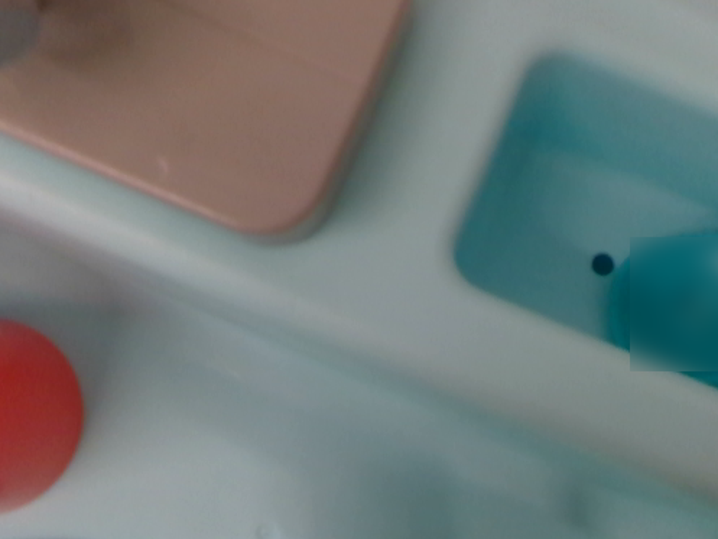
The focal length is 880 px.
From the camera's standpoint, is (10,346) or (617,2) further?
(10,346)

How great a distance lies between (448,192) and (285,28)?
34mm

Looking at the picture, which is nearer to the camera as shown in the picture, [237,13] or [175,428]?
[237,13]

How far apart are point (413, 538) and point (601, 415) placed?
0.07 m

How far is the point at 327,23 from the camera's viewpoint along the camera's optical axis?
0.395 ft

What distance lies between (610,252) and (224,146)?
91mm

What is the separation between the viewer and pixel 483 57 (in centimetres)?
13.6

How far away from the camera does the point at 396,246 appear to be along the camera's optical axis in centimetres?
13.2

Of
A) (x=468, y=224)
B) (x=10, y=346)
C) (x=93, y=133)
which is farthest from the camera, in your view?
(x=10, y=346)

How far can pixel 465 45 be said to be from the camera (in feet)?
0.45

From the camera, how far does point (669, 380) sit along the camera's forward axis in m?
0.13

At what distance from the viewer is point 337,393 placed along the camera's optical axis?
0.19m

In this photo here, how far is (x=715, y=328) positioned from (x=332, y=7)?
0.313ft

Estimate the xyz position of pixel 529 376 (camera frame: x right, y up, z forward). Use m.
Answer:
(0.025, -0.016, 0.130)

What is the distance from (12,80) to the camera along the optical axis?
0.391 ft

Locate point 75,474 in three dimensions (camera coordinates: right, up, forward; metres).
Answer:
(-0.060, -0.043, 0.190)

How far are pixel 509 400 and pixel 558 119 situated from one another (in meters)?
0.06

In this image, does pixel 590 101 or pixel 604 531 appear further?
pixel 604 531

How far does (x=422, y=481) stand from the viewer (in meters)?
0.19

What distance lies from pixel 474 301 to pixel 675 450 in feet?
0.12

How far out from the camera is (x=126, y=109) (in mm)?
119

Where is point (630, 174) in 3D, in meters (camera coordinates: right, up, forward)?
(0.053, 0.019, 0.171)

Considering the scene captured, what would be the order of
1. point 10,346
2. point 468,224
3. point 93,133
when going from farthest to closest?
1. point 10,346
2. point 468,224
3. point 93,133
